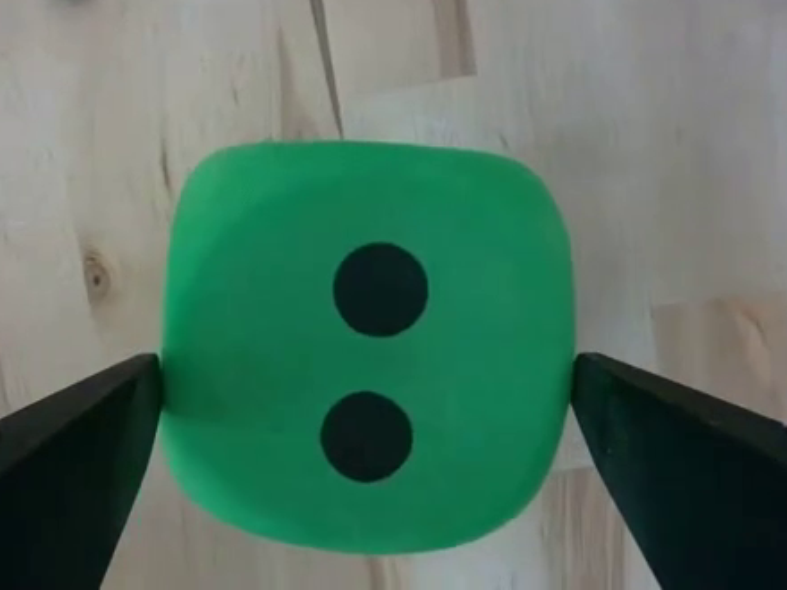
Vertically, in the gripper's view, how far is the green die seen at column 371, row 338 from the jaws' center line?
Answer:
Up by 0.009 m
